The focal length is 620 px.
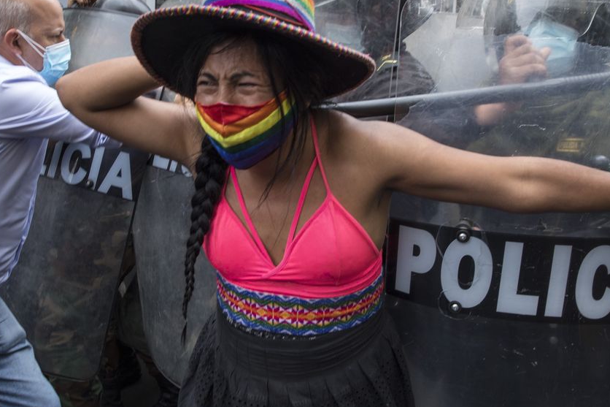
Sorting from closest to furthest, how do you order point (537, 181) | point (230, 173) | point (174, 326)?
point (537, 181)
point (230, 173)
point (174, 326)

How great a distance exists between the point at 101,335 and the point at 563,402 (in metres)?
1.73

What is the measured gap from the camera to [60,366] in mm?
2437

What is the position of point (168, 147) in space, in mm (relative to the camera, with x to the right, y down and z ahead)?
(-360, -148, 1602)

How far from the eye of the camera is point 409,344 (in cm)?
150

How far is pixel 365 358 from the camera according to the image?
139 cm

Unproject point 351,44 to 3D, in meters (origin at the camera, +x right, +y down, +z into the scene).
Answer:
(0.17, -0.59, 2.28)

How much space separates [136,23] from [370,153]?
1.91 feet

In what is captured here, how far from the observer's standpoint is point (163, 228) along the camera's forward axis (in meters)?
2.19

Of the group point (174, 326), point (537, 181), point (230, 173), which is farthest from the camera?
point (174, 326)

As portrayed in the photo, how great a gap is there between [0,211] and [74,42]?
33.8 inches

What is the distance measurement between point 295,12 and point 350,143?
0.30 meters

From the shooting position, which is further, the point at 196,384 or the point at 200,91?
the point at 196,384

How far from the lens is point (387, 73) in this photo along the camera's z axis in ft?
7.02

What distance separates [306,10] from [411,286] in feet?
2.19

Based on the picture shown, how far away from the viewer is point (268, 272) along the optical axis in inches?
52.4

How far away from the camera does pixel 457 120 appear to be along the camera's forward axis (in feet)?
4.52

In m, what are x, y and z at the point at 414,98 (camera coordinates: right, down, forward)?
(0.25, -0.24, 1.42)

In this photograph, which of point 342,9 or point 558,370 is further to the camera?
point 342,9

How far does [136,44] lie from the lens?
139 cm

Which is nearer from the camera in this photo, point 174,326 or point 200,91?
point 200,91

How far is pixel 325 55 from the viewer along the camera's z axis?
4.30ft

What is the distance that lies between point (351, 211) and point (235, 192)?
0.28 meters
